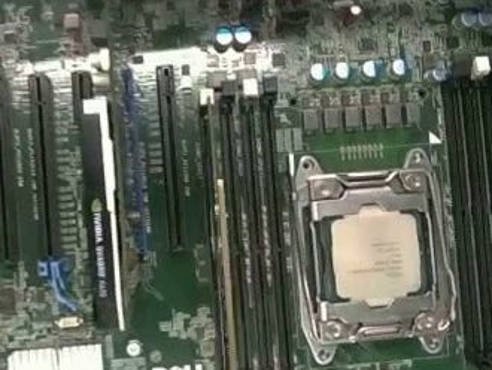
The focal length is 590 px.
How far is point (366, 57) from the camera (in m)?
0.299
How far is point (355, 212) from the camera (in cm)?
28.9
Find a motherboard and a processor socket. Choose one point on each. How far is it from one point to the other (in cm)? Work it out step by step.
Motherboard: at (240, 179), depth ≈ 29.2 cm
Processor socket: at (373, 269), depth ≈ 28.8 cm
Difference in the image plane ≈ 7.8 cm
Depth difference = 29.2 - 28.8 = 0.4 cm
Straight-line distance = √(difference in the image plane² + depth difference²) = √(7.8² + 0.4²) = 7.8 cm
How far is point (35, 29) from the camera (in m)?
0.291
